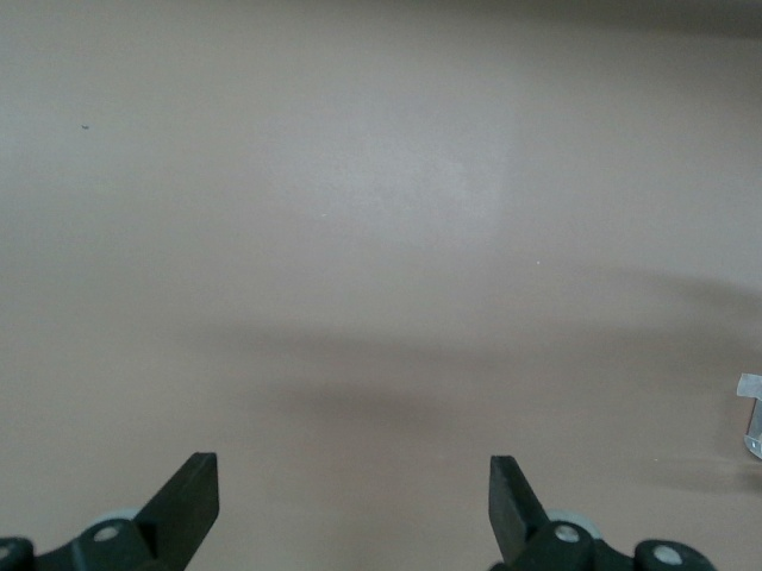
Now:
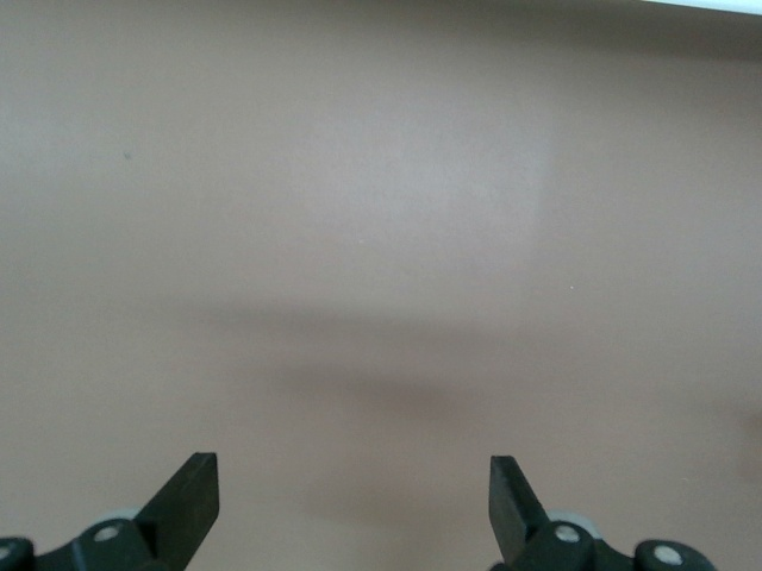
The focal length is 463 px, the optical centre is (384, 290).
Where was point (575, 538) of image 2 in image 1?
on the gripper
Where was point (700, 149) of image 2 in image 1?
[663, 121]
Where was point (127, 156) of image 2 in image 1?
[83, 126]
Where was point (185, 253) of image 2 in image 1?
[142, 226]
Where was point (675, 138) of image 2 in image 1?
[638, 110]
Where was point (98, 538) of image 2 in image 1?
on the gripper
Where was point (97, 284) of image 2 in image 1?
[51, 258]
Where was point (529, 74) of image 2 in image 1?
[491, 45]
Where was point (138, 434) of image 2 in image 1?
[93, 414]
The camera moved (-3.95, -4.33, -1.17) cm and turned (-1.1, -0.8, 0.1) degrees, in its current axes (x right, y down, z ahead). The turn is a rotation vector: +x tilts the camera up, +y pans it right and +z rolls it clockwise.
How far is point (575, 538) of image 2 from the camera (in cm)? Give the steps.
Match in image 1: it moves with the camera, so can't triangulate
Depth ≈ 10.2 cm
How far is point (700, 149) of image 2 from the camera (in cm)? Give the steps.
Match in image 1: (663, 121)
Lens distortion: small
Corrected for the turn = (663, 121) rotated by (1.1, 0.8, -0.1) degrees = (674, 109)
Parallax in y = 109 - 149 = -40 px
Pixels from centre = 109 - 290 = -181 px
Depth = (focal length · move down - pixels from centre · move ahead) / parallax = (463 · (-4.33) - (-181) · (-1.17)) / (-40) = (-2004.79 - 211.77) / (-40) = -2216.56 / (-40) = 55.4 cm
